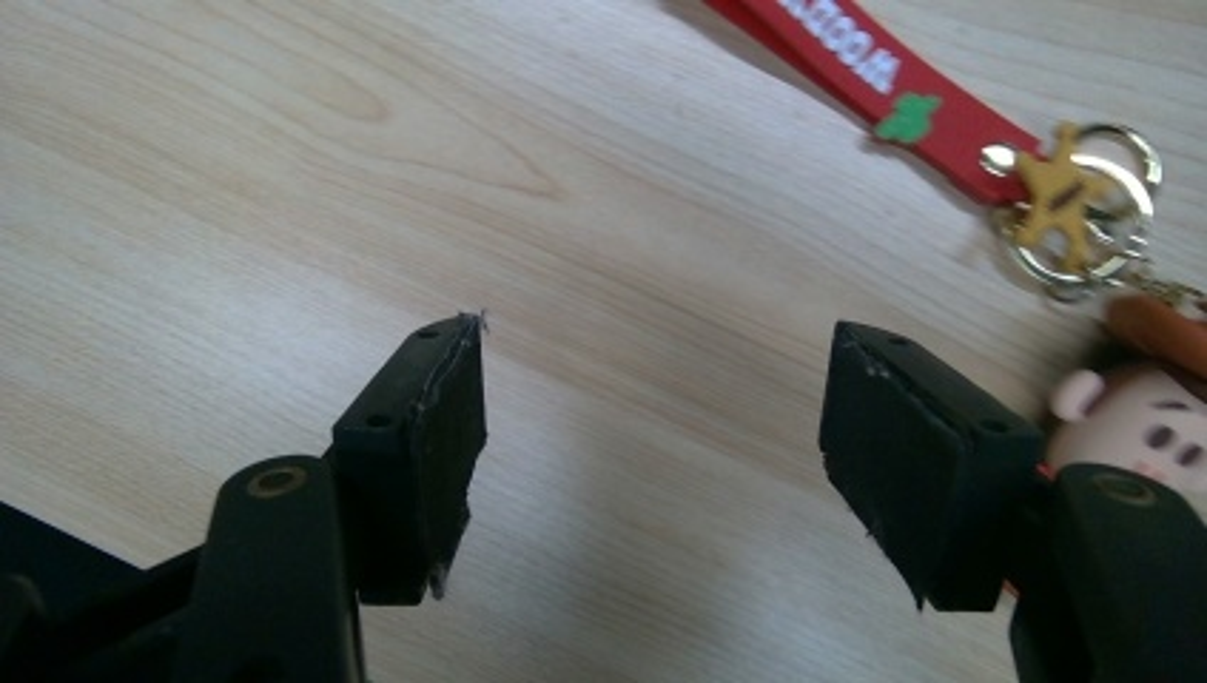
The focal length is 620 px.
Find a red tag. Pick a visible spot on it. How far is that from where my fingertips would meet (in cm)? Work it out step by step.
Where the fingertips would meet: pixel (651, 377), depth ≈ 11.2 cm
Red tag: pixel (826, 38), depth ≈ 14.0 cm
Forward = object depth - fingertip depth = 14.0 - 11.2 = 2.8 cm
Right of the fingertips ≈ 4.2 cm
Down from the fingertips ≈ -7.6 cm
Distance = √(forward² + right² + down²) = √(2.8² + 4.2² + (-7.6)²) = 9.1 cm
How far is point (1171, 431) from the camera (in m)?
0.12
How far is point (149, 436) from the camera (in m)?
0.16
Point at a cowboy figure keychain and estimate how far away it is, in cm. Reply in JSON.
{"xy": [1071, 203], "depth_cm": 13.7}
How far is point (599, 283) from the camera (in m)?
0.15
